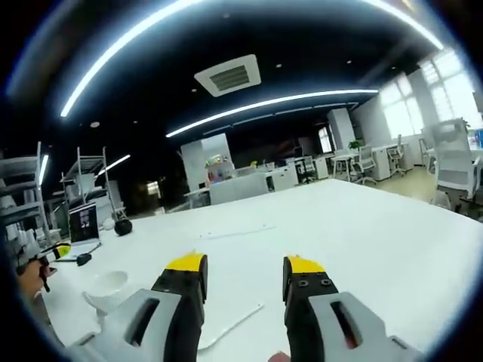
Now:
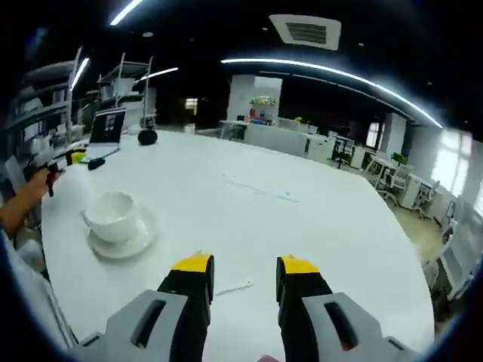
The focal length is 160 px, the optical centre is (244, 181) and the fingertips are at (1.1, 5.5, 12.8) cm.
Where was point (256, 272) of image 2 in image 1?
[261, 295]
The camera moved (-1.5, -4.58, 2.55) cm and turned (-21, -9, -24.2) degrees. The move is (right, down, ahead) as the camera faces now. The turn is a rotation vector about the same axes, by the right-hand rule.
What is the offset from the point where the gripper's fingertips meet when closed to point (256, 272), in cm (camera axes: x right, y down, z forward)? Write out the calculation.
Same point in image 1: (261, 295)
Lens distortion: too large to triangulate
Depth: about 22.4 cm
Right of the camera: about 1.9 cm
Down from the camera: about 14.5 cm
Offset = (right, down, depth) - fingertips = (1.9, 14.5, 22.4) - (1.1, 5.5, 12.8) = (0.8, 9.0, 9.6) cm
Between the fingers? no
